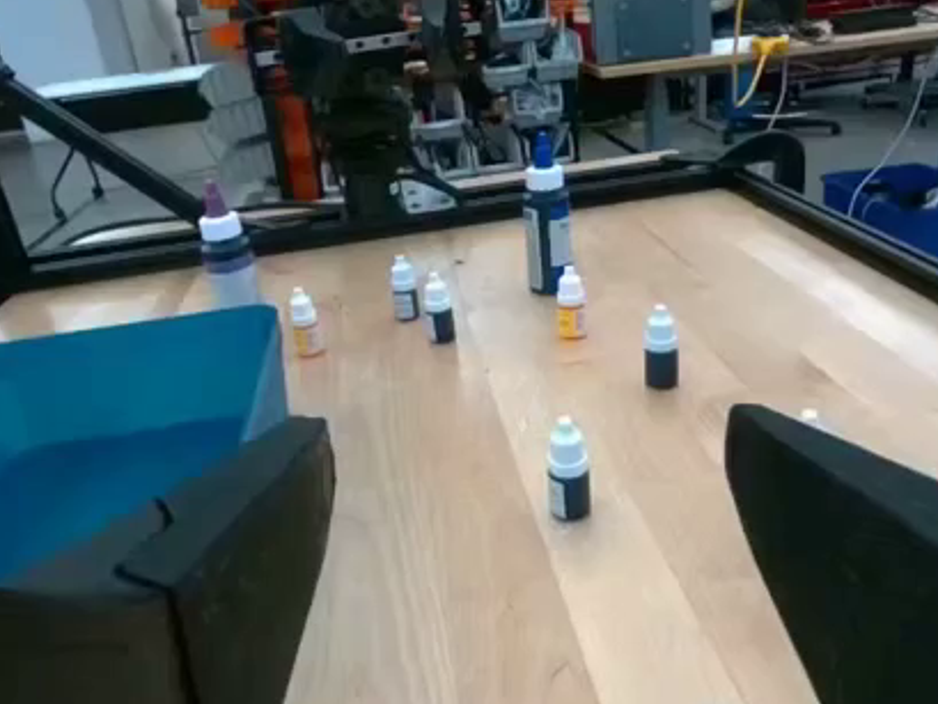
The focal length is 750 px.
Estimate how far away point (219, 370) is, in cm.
47.1
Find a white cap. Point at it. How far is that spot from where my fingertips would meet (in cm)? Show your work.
Where the fingertips would meet: pixel (536, 435), depth ≈ 10.9 cm
White cap: pixel (567, 462), depth ≈ 32.5 cm
Ahead = object depth − fingertip depth = 32.5 − 10.9 = 21.6 cm
Right of the fingertips ≈ 3.4 cm
Down from the fingertips ≈ 4.9 cm
Total distance = √(ahead² + right² + down²) = √(21.6² + 3.4² + 4.9²) = 22.4 cm
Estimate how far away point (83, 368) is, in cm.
46.0
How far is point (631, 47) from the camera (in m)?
2.24
